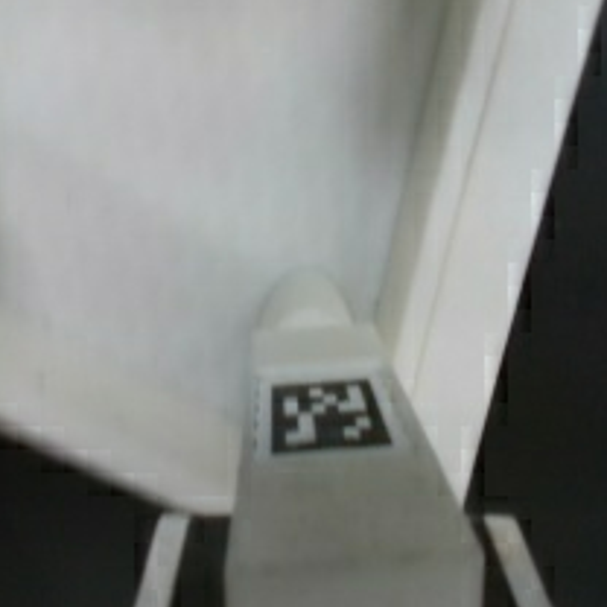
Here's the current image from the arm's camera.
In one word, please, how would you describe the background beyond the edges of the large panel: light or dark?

Dark

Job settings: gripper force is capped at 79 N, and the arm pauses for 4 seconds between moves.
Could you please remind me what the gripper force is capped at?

79 N

If you stretched a string from the point at <176, 246> straight to pixel <7, 141>, how long would it be, in centimetres?

5.1 centimetres

Depth of the point at <176, 246> from the viewer, in centimetres?

14.3 centimetres

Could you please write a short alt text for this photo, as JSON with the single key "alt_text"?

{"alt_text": "Blurry close-up of a pale grey part with a black-and-white square marker, in front of a white panel with a raised edge."}

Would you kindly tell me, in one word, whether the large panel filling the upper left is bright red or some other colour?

White

Say how far pixel <459, 354> is from pixel <53, 118>. (Unit: centimetres)

12.2 centimetres

